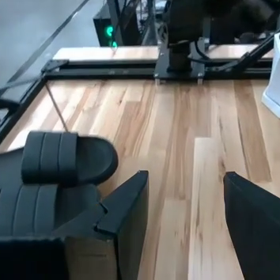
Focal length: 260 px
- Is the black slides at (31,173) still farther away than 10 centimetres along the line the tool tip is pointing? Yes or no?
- Yes
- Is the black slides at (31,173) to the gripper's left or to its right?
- Left
